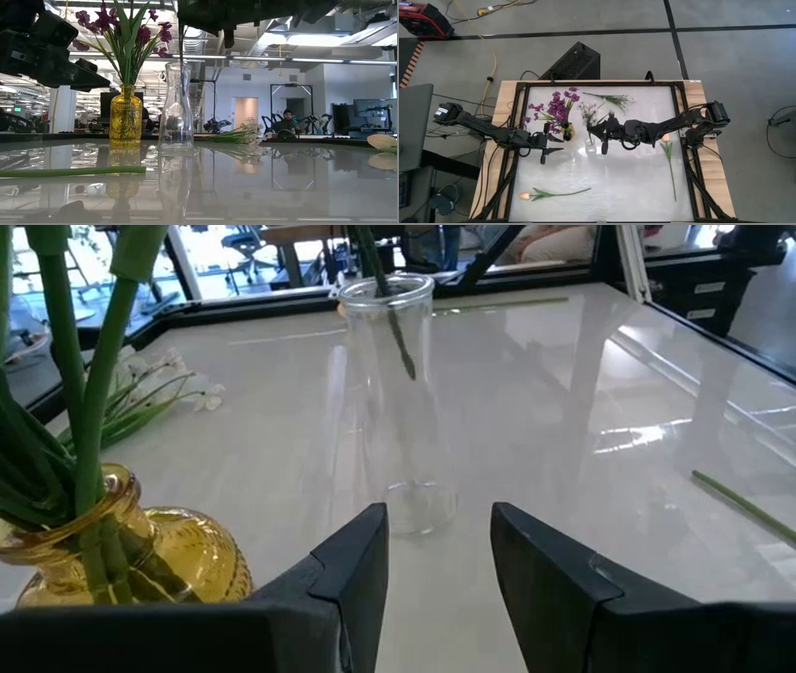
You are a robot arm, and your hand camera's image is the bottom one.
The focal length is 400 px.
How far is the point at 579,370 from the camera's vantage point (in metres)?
0.408

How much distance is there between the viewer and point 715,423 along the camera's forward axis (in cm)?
31.3

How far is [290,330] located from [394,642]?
52.7cm

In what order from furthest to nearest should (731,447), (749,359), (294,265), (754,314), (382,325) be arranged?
(294,265) > (754,314) > (749,359) > (731,447) > (382,325)

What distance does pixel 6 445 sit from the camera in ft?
0.271

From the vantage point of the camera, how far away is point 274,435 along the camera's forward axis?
37.5 centimetres

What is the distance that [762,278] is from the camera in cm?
60.8

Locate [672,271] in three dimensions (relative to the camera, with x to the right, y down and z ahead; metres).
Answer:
(0.408, -0.275, 0.601)

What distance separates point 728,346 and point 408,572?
0.412 meters

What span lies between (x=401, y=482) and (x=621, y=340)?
1.072ft

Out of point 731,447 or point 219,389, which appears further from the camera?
point 219,389

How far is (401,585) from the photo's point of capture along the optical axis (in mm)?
229

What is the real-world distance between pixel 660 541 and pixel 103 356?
26.9 cm

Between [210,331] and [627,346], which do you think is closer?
[627,346]

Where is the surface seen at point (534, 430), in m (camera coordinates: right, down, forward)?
(0.110, -0.019, 0.334)

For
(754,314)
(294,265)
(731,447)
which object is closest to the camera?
(731,447)

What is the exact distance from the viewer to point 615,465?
0.946ft

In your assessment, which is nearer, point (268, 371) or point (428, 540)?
point (428, 540)

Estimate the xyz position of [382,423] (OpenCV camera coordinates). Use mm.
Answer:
(-11, -17, 230)

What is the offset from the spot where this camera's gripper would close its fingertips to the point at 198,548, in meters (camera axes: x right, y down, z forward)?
(-0.075, 0.011, 0.018)

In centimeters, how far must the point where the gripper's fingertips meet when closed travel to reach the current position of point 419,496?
17.9

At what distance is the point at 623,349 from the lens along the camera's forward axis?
431 mm

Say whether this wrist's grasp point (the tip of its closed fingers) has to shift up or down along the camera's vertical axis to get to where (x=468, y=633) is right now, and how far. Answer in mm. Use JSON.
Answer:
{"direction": "down", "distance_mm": 71}

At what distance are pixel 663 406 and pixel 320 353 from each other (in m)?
0.389

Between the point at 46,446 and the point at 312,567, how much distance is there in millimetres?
74

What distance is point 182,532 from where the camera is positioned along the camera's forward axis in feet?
0.420

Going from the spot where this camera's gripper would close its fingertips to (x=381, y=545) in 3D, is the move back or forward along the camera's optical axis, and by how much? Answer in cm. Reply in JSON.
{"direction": "back", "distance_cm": 2.1}
